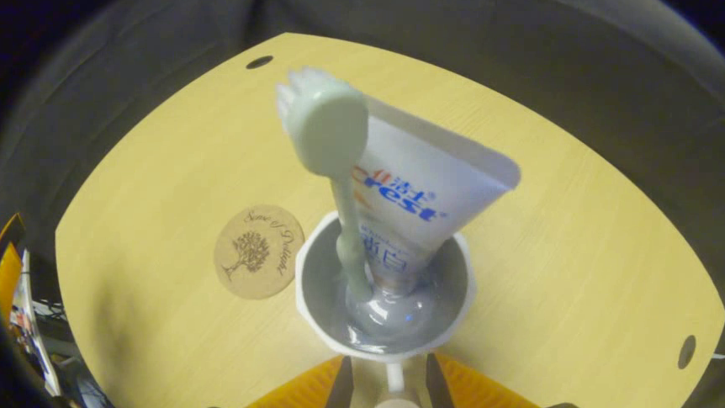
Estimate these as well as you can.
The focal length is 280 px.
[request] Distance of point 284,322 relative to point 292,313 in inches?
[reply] 0.5 inches
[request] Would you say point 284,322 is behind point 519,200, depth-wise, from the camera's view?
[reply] no
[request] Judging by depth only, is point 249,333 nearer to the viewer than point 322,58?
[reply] yes
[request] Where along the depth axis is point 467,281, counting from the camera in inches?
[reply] Looks like 4.0 inches.
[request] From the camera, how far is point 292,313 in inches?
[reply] About 8.0 inches from the camera.
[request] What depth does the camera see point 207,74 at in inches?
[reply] The depth is 18.5 inches.
